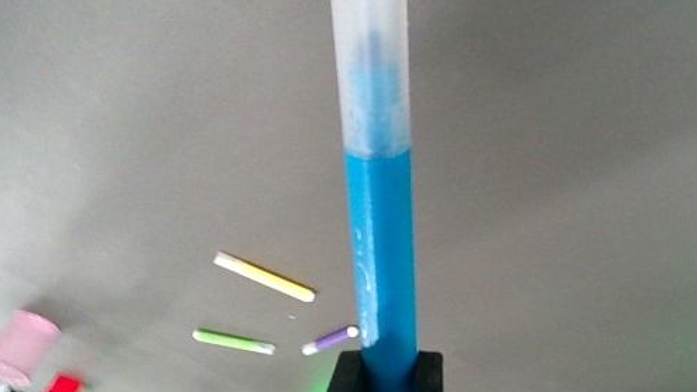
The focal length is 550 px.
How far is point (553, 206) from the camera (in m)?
0.51
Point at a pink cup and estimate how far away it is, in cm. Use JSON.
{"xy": [23, 344], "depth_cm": 96.7}
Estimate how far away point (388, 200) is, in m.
0.12
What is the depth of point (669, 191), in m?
0.47
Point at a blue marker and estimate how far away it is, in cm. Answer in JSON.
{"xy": [368, 13], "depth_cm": 10.7}
